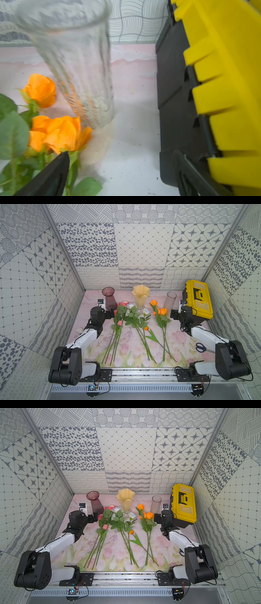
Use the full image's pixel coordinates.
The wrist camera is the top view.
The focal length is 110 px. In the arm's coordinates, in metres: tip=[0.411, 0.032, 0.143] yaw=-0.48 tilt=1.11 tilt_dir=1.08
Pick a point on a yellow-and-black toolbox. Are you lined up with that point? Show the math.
Yellow-and-black toolbox: at (230, 81)
Spot straight below the gripper: (117, 170)
Gap right in the picture ≈ 0.085 m
Gap up in the picture ≈ 0.044 m
Picture right, in the arm's axes = (cos(yaw), sin(yaw)) = (cos(-0.48), sin(-0.48)) = (0.887, -0.462)
Picture up, in the arm's axes = (-sin(yaw), cos(yaw)) = (0.462, 0.887)
Move = gap right · picture right + gap up · picture up = 0.085 · (0.887, -0.462) + 0.044 · (0.462, 0.887) = (0.096, 0.000) m
Target = tip + move = (0.411, 0.032) + (0.096, 0.000) = (0.507, 0.032) m
Length of the move = √(0.096² + 0.000²) = 0.096 m
Lined up (within 0.02 m)? 0.096 ≥ 0.02, so no
